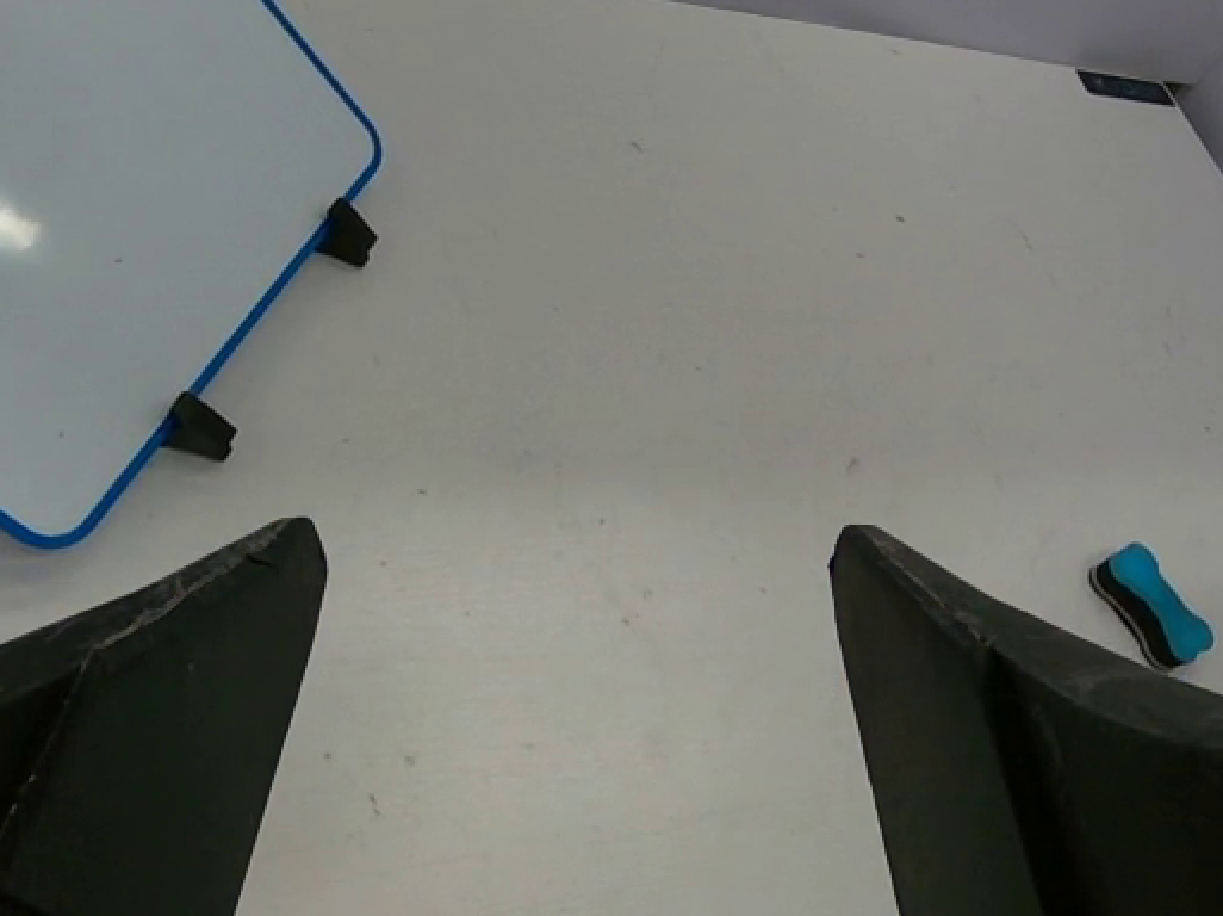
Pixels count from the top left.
Query: distance camera the whiteboard
Result: Approximately 41.6 cm.
Query: Need depth of the eraser from the camera.
Result: Approximately 54.7 cm.
Query: What's the actual width across the eraser?
Result: Approximately 3.5 cm.
